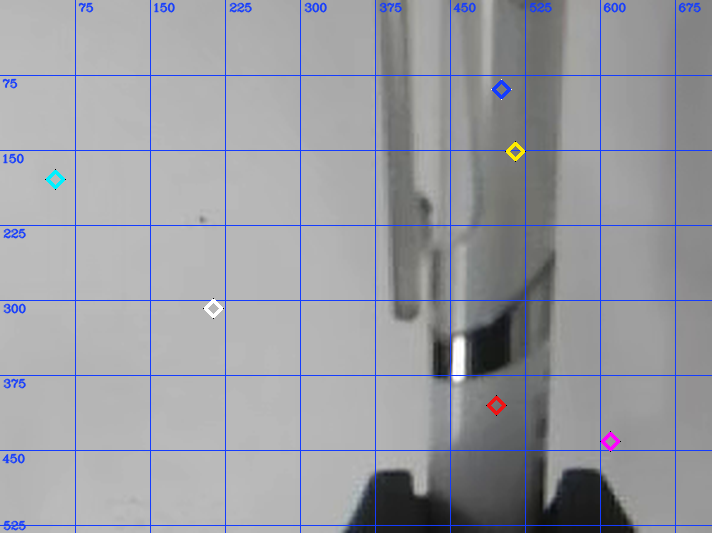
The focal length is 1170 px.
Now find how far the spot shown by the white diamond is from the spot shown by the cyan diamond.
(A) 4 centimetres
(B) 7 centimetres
(A)
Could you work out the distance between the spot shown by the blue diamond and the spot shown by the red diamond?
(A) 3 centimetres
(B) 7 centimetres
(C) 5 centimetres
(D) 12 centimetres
(A)
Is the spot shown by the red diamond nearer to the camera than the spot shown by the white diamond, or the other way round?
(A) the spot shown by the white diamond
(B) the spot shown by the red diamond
(B)
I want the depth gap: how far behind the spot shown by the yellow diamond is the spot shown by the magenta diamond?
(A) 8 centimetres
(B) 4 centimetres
(A)
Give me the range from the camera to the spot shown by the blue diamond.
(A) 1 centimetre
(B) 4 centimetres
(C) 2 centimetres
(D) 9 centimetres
(D)
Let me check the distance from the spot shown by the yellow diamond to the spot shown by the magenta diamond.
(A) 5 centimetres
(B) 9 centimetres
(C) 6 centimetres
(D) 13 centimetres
(B)
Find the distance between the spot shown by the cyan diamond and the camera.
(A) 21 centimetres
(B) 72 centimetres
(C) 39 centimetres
(A)
